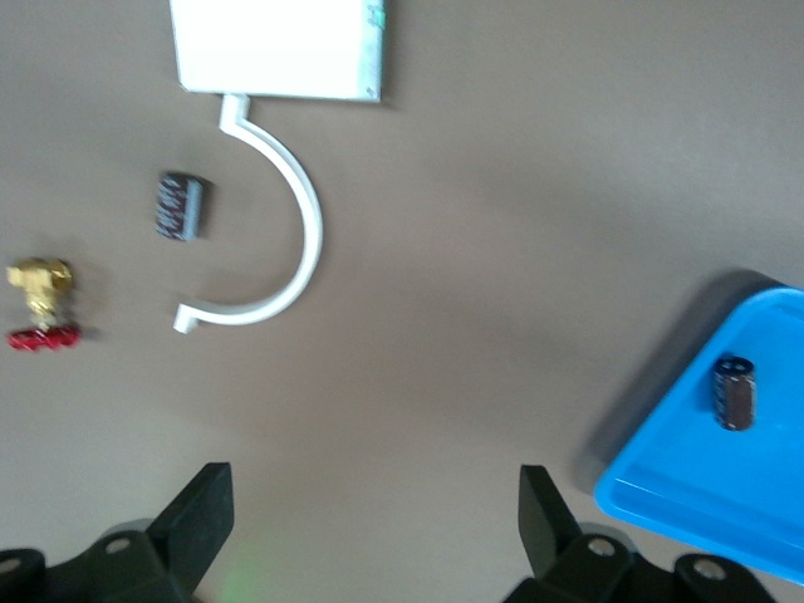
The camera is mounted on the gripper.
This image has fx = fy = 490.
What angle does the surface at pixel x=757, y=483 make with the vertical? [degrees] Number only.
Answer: 89
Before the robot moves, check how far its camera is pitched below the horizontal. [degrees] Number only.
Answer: 66
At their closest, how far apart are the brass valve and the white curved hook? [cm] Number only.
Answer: 9.8
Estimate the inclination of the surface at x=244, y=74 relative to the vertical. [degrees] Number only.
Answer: 89
